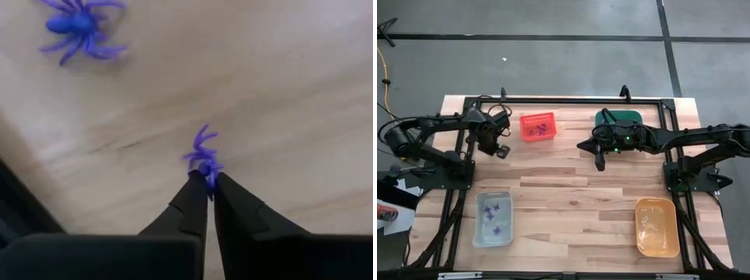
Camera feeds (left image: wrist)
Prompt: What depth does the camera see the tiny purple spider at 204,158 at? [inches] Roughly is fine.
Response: Approximately 4 in

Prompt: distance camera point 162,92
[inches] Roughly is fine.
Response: Approximately 4 in

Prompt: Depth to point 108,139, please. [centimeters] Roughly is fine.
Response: Approximately 11 cm

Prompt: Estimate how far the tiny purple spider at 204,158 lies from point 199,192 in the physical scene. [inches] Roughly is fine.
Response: Approximately 1 in

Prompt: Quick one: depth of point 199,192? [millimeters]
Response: Approximately 83 mm

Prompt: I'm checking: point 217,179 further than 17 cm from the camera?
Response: No

